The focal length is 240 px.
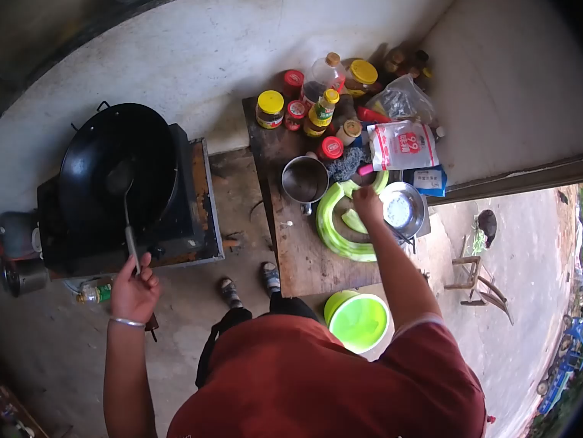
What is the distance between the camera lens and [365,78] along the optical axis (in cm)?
63.0

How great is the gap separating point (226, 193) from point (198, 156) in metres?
0.583

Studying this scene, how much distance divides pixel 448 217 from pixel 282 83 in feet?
5.293

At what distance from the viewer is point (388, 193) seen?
0.724 m

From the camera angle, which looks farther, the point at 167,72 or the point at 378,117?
the point at 378,117

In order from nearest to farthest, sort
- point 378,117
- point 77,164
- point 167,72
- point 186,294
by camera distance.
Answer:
point 77,164
point 167,72
point 378,117
point 186,294

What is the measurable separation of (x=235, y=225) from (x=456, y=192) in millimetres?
1166

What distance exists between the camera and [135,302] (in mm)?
293

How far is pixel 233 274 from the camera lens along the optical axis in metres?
1.260

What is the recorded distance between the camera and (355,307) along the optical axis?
113.8cm

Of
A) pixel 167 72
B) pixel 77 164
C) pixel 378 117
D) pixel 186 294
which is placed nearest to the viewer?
pixel 77 164

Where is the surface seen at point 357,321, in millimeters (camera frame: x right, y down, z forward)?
(376, 562, 1184)

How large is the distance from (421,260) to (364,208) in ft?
3.959

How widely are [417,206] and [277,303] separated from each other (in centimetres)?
67.2

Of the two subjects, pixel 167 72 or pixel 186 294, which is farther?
pixel 186 294

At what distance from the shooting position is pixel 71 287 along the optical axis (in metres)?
0.884

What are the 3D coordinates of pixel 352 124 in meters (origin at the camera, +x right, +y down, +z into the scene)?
(0.184, -0.273, 0.632)

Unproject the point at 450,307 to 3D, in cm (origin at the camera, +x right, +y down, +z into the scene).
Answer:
(128.9, 68.0, 145.7)

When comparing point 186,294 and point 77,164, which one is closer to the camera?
point 77,164

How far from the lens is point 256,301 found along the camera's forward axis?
1274mm

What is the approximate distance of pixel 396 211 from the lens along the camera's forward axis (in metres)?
0.743

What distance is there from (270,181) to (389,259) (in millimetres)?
425

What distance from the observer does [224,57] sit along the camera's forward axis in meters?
0.530
